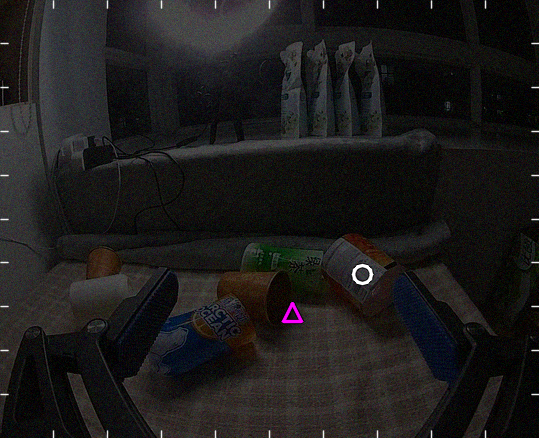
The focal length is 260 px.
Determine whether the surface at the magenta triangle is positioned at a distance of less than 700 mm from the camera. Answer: Yes.
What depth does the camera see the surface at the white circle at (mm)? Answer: 295 mm.
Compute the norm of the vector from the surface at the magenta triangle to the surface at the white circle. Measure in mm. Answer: 112 mm.
